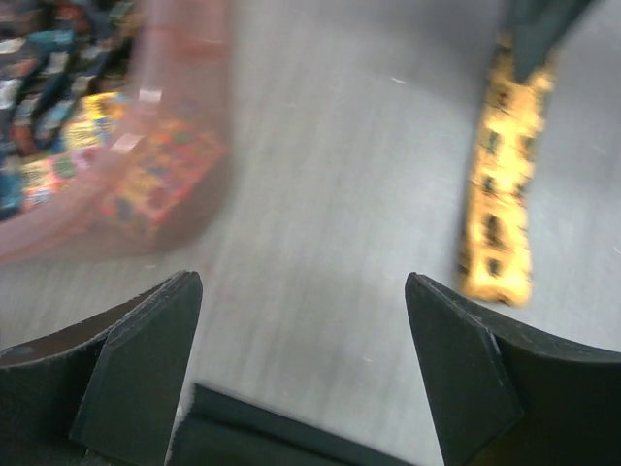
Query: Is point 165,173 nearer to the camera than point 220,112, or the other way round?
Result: Point 165,173
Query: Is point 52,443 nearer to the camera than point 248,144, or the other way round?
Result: Point 52,443
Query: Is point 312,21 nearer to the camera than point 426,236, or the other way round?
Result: Point 426,236
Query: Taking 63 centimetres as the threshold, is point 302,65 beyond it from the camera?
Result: Nope
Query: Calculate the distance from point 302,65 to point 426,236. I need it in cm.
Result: 17.8 centimetres
